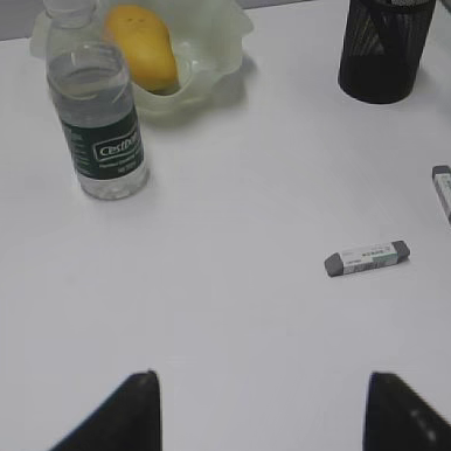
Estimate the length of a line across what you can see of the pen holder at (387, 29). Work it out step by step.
Actual span ~ 7.4 cm
Edge pixels: (343, 42), (421, 54)
Apparent span = sqrt((421 - 343)**2 + (54 - 42)**2) = 79 px
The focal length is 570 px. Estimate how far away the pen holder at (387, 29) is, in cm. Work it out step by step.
Depth = focal length * actual span / apparent span = 570 * 7.4 / 79 = 53.4 cm
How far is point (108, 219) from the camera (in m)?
0.470
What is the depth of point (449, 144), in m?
0.539
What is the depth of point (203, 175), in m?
0.505
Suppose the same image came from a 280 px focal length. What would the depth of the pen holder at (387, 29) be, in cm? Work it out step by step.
Depth = focal length * actual span / apparent span = 280 * 7.4 / 79 = 26.2 cm
